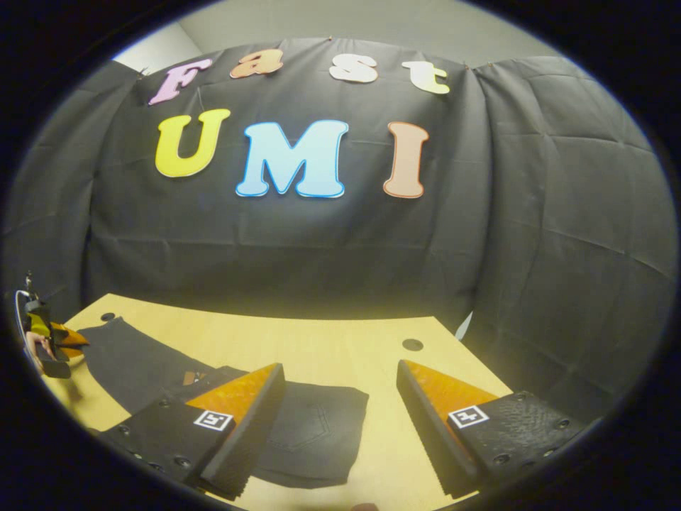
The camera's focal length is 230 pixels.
Prompt: Find the distance between point (466, 130) and the camera.
Response: 0.696 metres, roughly.

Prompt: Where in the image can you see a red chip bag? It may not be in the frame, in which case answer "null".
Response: null

Prompt: What's the z-distance of point (367, 121) from the camera?
Response: It's 0.675 metres away.

